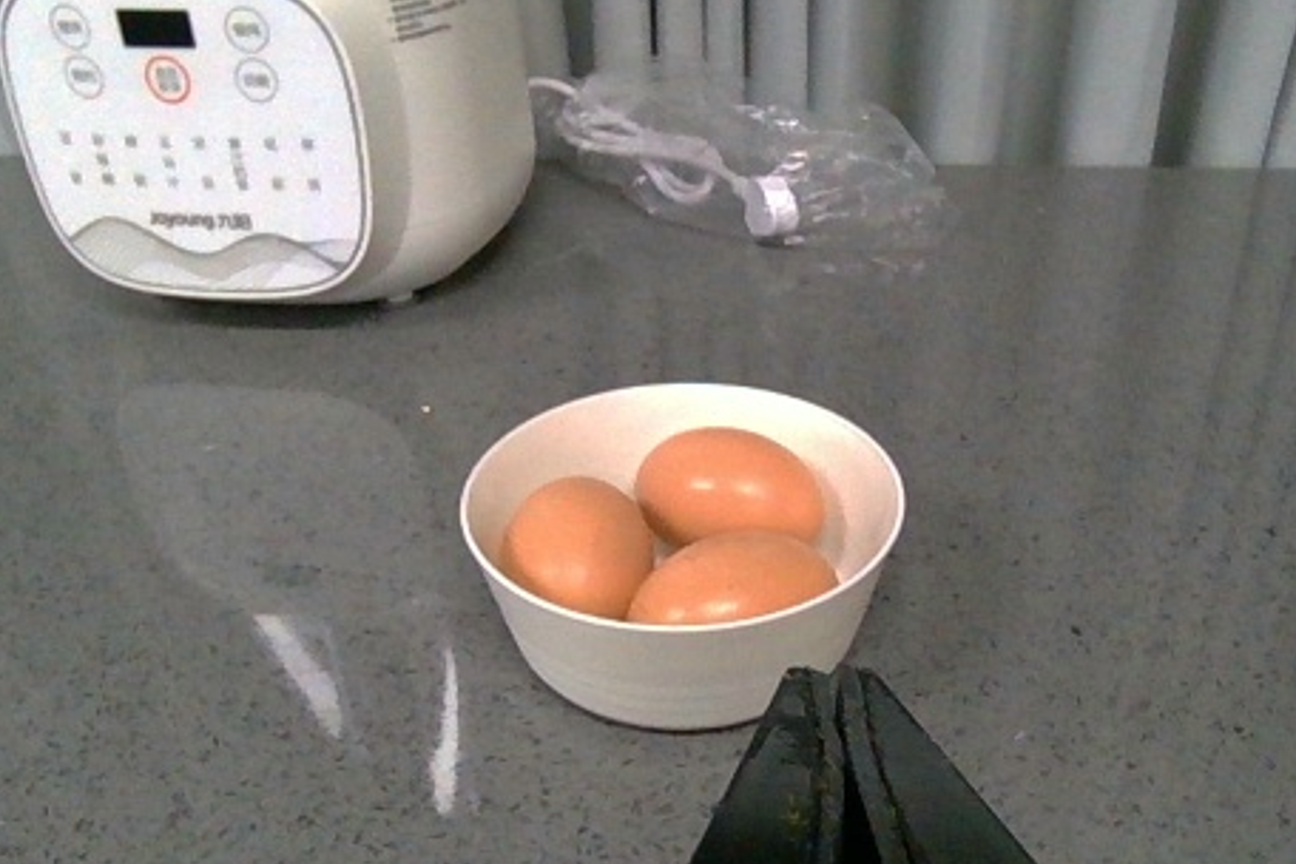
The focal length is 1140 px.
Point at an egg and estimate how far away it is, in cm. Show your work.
Pixel: (737, 575)
Edges: (633, 596), (823, 558)
Span in the image = sqrt((823 - 633)**2 + (596 - 558)**2) = 194 px
True span ~ 4.9 cm
Distance from the camera = focal length * true span / span in the image = 1140 * 4.9 / 194 = 28.8 cm
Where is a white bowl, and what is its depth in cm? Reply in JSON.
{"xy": [640, 675], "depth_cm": 27.1}
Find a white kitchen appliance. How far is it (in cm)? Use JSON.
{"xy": [262, 61], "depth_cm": 43.5}
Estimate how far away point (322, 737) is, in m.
0.29
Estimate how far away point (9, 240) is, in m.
0.63
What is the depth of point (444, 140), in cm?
48.7
